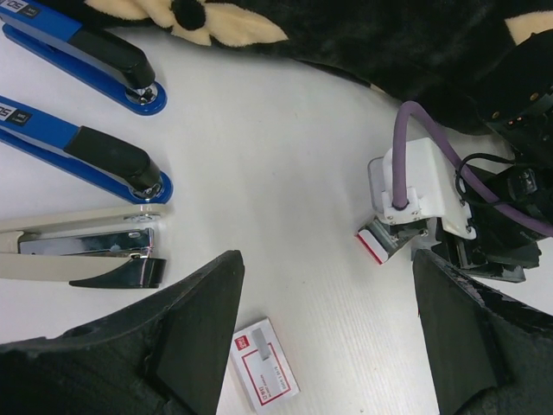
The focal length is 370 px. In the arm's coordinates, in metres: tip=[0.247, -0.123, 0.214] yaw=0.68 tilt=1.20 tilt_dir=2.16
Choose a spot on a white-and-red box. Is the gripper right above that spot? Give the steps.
White-and-red box: at (257, 352)
Going straight down, the gripper lands at: (279, 296)
Error right in the image ~ -0.019 m
Error up in the image ~ -0.048 m
Image right, in the arm's axes = (cos(yaw), sin(yaw)) = (cos(0.68), sin(0.68)) = (0.778, 0.629)
Image up, in the arm's axes = (-sin(yaw), cos(yaw)) = (-0.629, 0.778)
Move = error right * image right + error up * image up = -0.019 * (0.778, 0.629) + (-0.048) * (-0.629, 0.778) = (0.015, -0.049) m
Target = tip + move = (0.247, -0.123) + (0.015, -0.049) = (0.262, -0.172) m
Length of the move = sqrt(0.015**2 + (-0.049)**2) = 0.051 m
Lined up (within 0.02 m)? 0.051 >= 0.02, so no
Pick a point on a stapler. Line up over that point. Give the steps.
Stapler: at (85, 51)
Going straight down, the gripper lands at: (279, 296)
Error right in the image ~ -0.171 m
Error up in the image ~ 0.189 m
Image right, in the arm's axes = (cos(yaw), sin(yaw)) = (cos(0.68), sin(0.68)) = (0.778, 0.629)
Image up, in the arm's axes = (-sin(yaw), cos(yaw)) = (-0.629, 0.778)
Move = error right * image right + error up * image up = -0.171 * (0.778, 0.629) + 0.189 * (-0.629, 0.778) = (-0.252, 0.039) m
Target = tip + move = (0.247, -0.123) + (-0.252, 0.039) = (-0.005, -0.084) m
Length of the move = sqrt((-0.252)**2 + 0.039**2) = 0.255 m
Lined up already (within 0.02 m)? 0.255 >= 0.02, so no
